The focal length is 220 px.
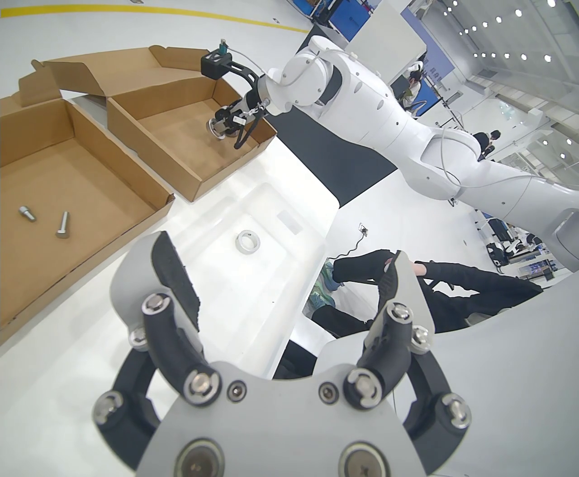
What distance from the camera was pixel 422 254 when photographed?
10.033 ft

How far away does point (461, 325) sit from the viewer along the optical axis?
918 millimetres

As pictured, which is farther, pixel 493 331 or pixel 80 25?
pixel 80 25

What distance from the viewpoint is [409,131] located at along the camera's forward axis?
365 millimetres

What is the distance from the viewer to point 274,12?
3.658m

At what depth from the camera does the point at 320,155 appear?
1.204 meters

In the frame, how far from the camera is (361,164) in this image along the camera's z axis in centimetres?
113.8

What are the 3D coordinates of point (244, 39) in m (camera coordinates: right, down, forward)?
(-0.462, -2.461, 2.508)

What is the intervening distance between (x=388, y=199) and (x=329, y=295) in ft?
7.458

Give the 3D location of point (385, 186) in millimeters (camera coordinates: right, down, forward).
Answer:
(1557, -829, 3243)

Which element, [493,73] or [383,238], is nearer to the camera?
[383,238]

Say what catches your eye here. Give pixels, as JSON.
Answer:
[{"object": "loose ring", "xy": [247, 242]}]

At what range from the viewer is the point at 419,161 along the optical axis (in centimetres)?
38.0

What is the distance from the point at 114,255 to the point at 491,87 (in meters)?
8.234

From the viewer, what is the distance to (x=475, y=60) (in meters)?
4.988

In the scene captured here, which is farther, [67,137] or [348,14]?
[348,14]

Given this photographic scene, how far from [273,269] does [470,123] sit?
7511 mm

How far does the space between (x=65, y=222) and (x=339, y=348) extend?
1.750 feet
